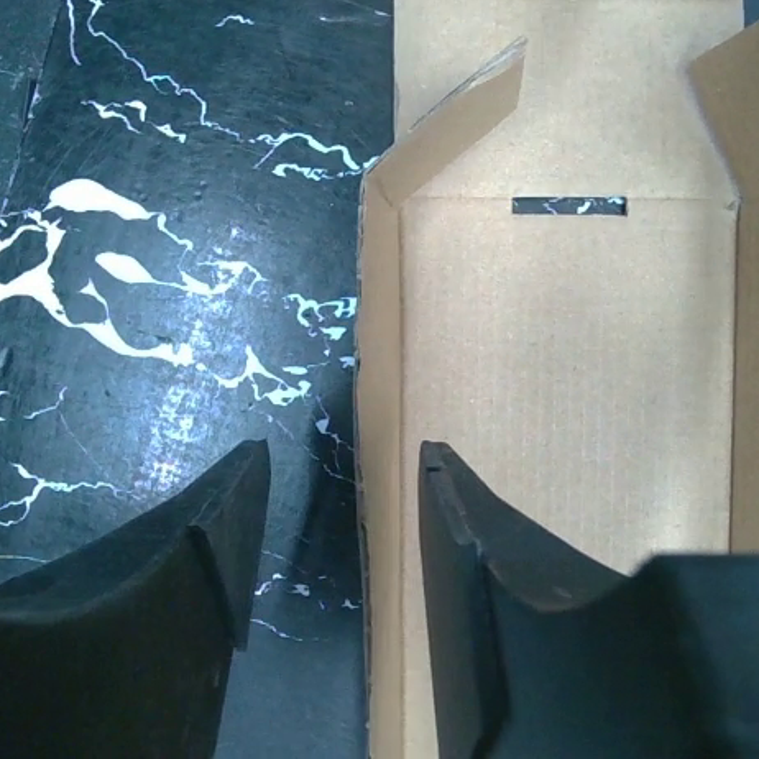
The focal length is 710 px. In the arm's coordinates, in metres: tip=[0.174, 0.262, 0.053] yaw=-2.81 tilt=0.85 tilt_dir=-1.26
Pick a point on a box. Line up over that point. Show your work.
Box: pixel (740, 363)
Where the gripper would land: (341, 435)
Error right in the picture ~ 0.104 m
Error up in the picture ~ 0.018 m
Picture right, in the arm's axes = (cos(yaw), sin(yaw)) = (cos(-2.81), sin(-2.81)) = (-0.946, -0.326)
Picture up, in the arm's axes = (-sin(yaw), cos(yaw)) = (0.326, -0.946)
Move = error right * picture right + error up * picture up = 0.104 * (-0.946, -0.326) + 0.018 * (0.326, -0.946) = (-0.093, -0.051) m
Goal = tip + move = (0.174, 0.262) + (-0.093, -0.051) = (0.081, 0.211) m
Length of the move = sqrt((-0.093)**2 + (-0.051)**2) = 0.106 m
Lined up before the move (within 0.02 m)? 0.106 >= 0.02, so no
